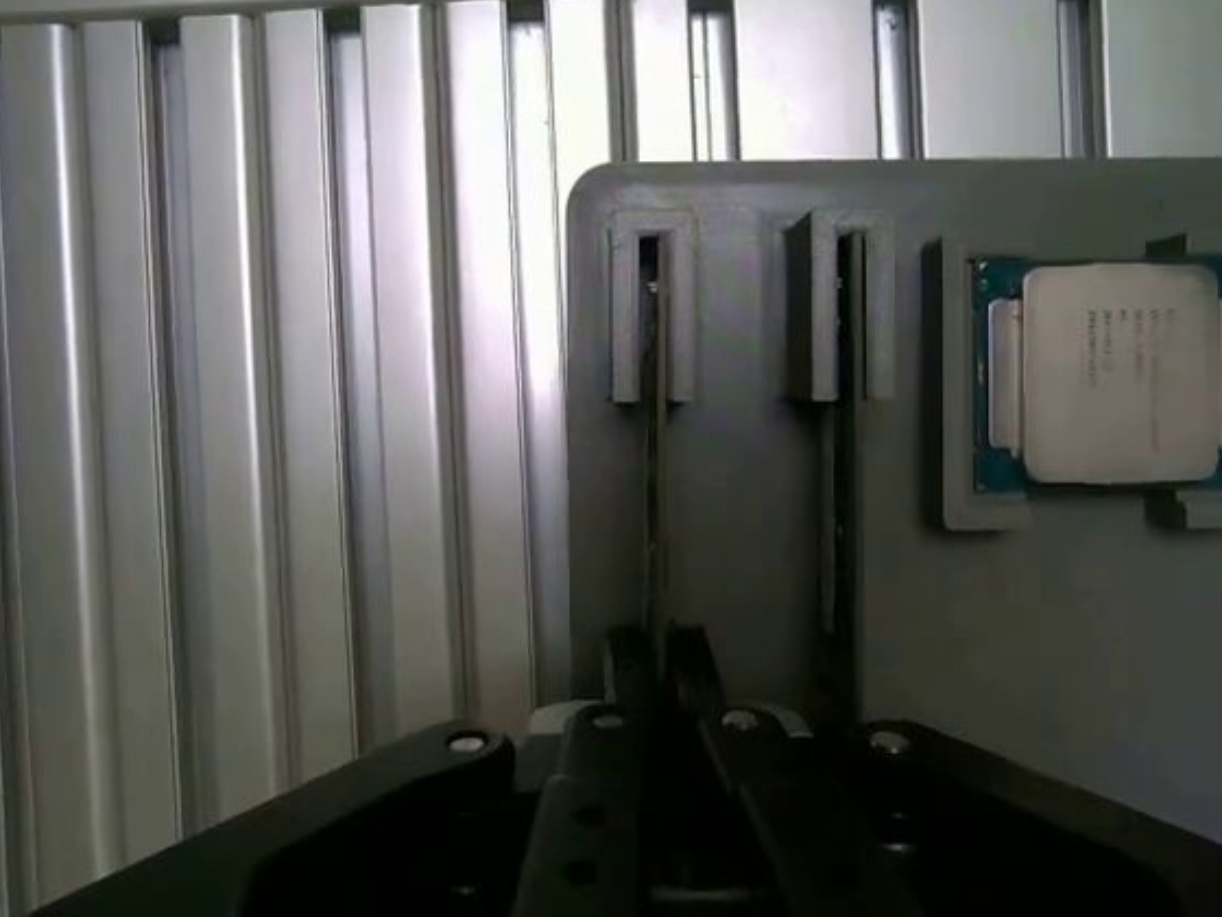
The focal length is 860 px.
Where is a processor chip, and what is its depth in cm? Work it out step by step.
Location: (1122, 337)
Endpoints: (1121, 265), (1121, 483)
Apparent size = 483 − 265 = 218 px
Physical size ≈ 4.1 cm
Depth = focal length × physical size ÷ apparent size = 860 × 4.1 ÷ 218 = 16.2 cm
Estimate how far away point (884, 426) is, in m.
0.173
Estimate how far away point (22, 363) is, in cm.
18.7
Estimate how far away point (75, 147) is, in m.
0.186
